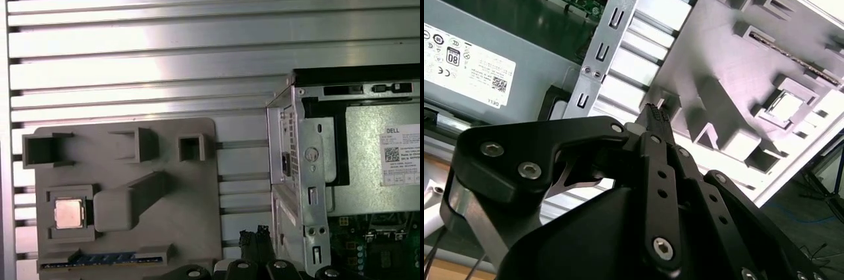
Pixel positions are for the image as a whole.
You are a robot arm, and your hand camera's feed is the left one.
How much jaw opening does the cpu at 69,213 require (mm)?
33 mm
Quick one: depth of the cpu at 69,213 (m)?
0.338 m
